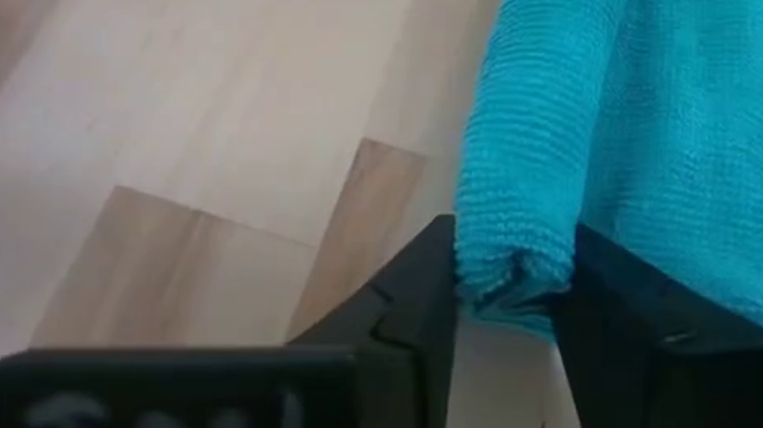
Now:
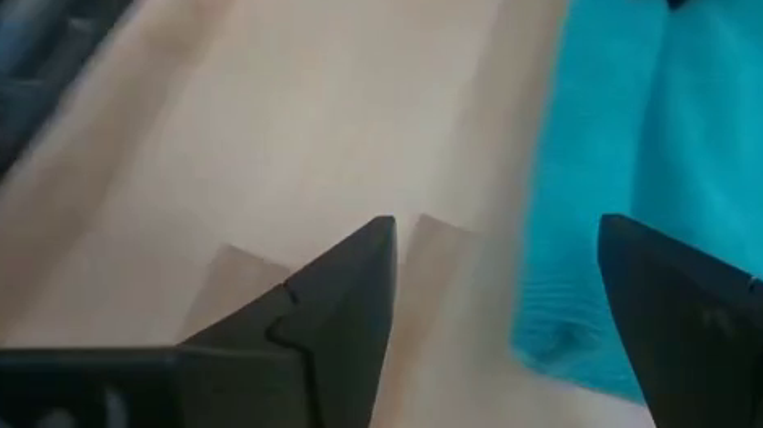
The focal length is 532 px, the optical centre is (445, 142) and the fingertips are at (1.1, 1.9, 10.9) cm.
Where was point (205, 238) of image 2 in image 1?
[93, 180]
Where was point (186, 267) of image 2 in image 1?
[67, 216]
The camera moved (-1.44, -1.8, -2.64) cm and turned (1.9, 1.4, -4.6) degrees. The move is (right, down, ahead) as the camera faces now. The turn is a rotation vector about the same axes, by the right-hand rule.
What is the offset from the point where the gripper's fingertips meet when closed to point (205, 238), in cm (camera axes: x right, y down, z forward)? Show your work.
Match in image 1: (93, 180)
Lens distortion: small
Corrected for the turn = (93, 180) rotated by (-1.9, -1.4, 4.6) degrees = (71, 169)
Disparity in x = 71 - 205 = -134 px
Pixels from centre = 71 - 445 = -374 px
Depth = (focal length * move right - pixels from centre * move ahead) / disparity = (532 * (-1.44) - (-374) * (-2.64)) / (-134) = (-766.08 - 987.36) / (-134) = -1753.44 / (-134) = 13.1 cm
Right of the camera = (x - centre x) * depth / focal length = (205 - 445) * 13.1 / 532 = -5.9 cm
Down from the camera = (y - centre y) * depth / focal length = (238 - 142) * 13.1 / 532 = 2.4 cm
Offset = (right, down, depth) - fingertips = (-5.9, 2.4, 13.1) - (1.1, 1.9, 10.9) = (-7.0, 0.5, 2.2) cm
Between the fingers? no
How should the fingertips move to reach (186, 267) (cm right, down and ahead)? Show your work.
Match in image 1: (67, 216)
Lens distortion: small
Corrected for the turn = (67, 216) rotated by (-1.9, -1.4, 4.6) degrees = (40, 204)
Disparity in x = 40 - 186 = -146 px
Pixels from centre = 40 - 445 = -405 px
Depth = (focal length * move right - pixels from centre * move ahead) / disparity = (532 * (-1.44) - (-405) * (-2.64)) / (-146) = (-766.08 - 1069.2) / (-146) = -1835.28 / (-146) = 12.6 cm
Right of the camera = (x - centre x) * depth / focal length = (186 - 445) * 12.6 / 532 = -6.1 cm
Down from the camera = (y - centre y) * depth / focal length = (267 - 142) * 12.6 / 532 = 3.0 cm
Offset = (right, down, depth) - fingertips = (-6.1, 3.0, 12.6) - (1.1, 1.9, 10.9) = (-7.2, 1.1, 1.7) cm
Between the fingers? no
